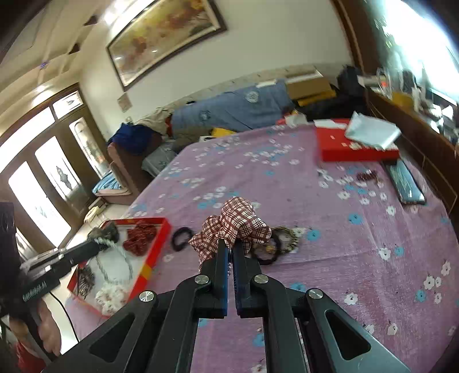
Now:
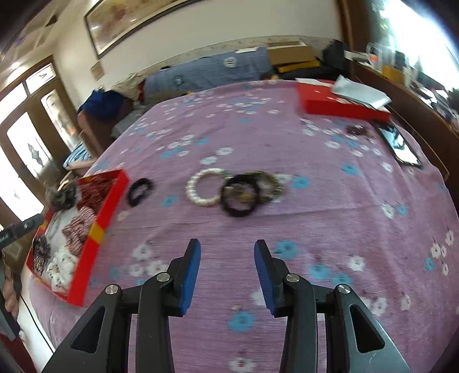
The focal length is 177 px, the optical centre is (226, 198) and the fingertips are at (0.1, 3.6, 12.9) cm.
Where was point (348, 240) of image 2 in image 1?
[346, 281]
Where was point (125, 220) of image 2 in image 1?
[171, 262]
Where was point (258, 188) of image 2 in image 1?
[280, 242]
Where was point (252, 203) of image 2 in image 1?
[274, 254]
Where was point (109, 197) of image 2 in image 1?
[155, 242]
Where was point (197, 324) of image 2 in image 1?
[230, 341]
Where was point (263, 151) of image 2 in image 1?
[285, 206]
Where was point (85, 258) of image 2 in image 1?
[135, 290]
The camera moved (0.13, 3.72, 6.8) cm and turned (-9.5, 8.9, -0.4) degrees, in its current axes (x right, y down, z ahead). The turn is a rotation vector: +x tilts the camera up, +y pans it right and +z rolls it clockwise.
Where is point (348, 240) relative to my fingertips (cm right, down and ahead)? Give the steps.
In image 1: (346, 281)
Lens distortion: too large to triangulate
Estimated depth ≈ 15.4 cm
Right of the camera ≈ 13.2 cm
Down from the camera ≈ 4.6 cm
Offset = (right, down, depth) - fingertips = (13.2, 4.6, 15.4) - (0.1, 3.6, 12.9) = (13.1, 1.0, 2.5) cm
Would closing now pinch that exact spot? no
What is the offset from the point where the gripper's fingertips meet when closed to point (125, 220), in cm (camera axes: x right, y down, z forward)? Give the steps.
In image 1: (171, 262)
Lens distortion: too large to triangulate
Estimated depth ≈ 24.6 cm
Right of the camera ≈ -16.0 cm
Down from the camera ≈ 3.6 cm
Offset = (right, down, depth) - fingertips = (-16.0, 3.6, 24.6) - (0.1, 3.6, 12.9) = (-16.1, 0.0, 11.7) cm
Would closing now pinch that exact spot? no
